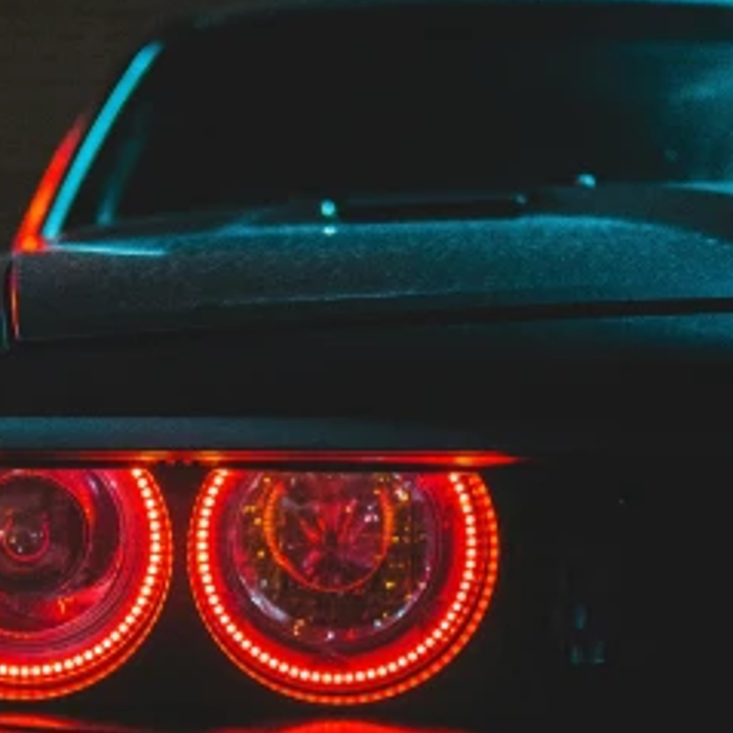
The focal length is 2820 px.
Operator: If I'm looking through this camera, how far away is the glowing red light ring seen at (369, 667) in metres?
Robot: 1.72
Operator: Is the breadth of the glowing red light ring seen at (369, 667) smaller than 0.1 metres? True or false?
Robot: false
